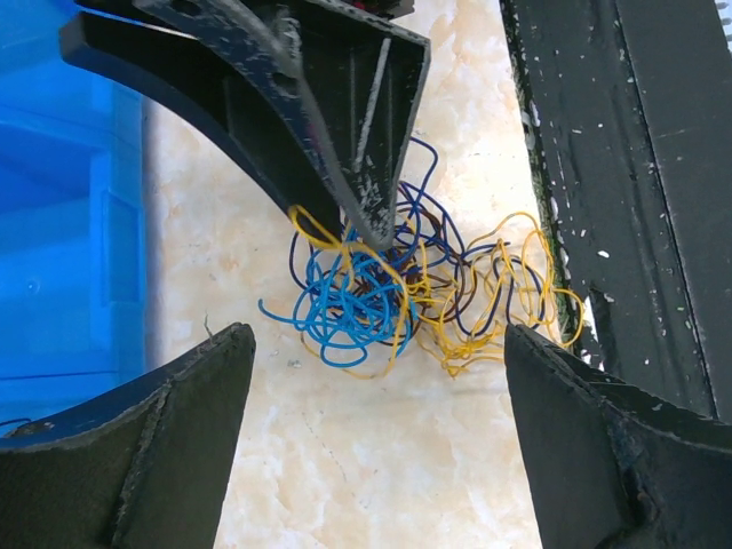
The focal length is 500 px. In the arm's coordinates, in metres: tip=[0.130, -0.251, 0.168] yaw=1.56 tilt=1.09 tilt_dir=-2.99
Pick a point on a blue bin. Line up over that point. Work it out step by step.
Blue bin: pixel (14, 203)
Where the gripper would land: (452, 356)
Error right in the picture: about -0.324 m
Error up in the picture: about 0.116 m
Picture right, in the arm's axes = (cos(yaw), sin(yaw)) = (cos(1.56), sin(1.56)) = (0.011, 1.000)
Picture up, in the arm's axes = (-sin(yaw), cos(yaw)) = (-1.000, 0.011)
Move = error right * picture right + error up * picture up = -0.324 * (0.011, 1.000) + 0.116 * (-1.000, 0.011) = (-0.120, -0.323) m
Target = tip + move = (0.130, -0.251) + (-0.120, -0.323) = (0.010, -0.574) m
Length of the move = sqrt((-0.120)^2 + (-0.323)^2) = 0.345 m
Lined up already (within 0.02 m)? 0.345 >= 0.02, so no
